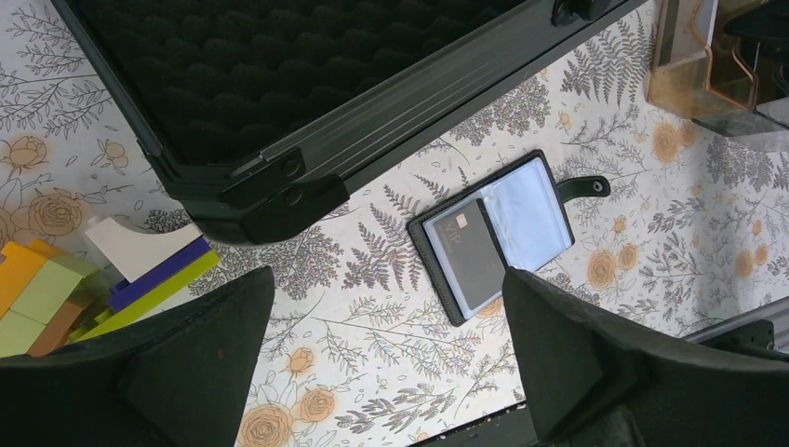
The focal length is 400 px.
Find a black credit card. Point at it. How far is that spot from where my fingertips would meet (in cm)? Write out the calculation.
Where the fingertips would meet: pixel (390, 278), depth ≈ 14.9 cm
Black credit card: pixel (467, 241), depth ≈ 34.6 cm
Forward = object depth − fingertip depth = 34.6 − 14.9 = 19.7 cm
Right of the fingertips ≈ 6.3 cm
Down from the fingertips ≈ -0.7 cm
Distance = √(forward² + right² + down²) = √(19.7² + 6.3² + (-0.7)²) = 20.7 cm
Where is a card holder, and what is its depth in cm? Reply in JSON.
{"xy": [581, 186], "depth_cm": 38.7}
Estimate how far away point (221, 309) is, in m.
0.103
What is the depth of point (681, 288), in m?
0.476
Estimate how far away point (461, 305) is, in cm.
34.7
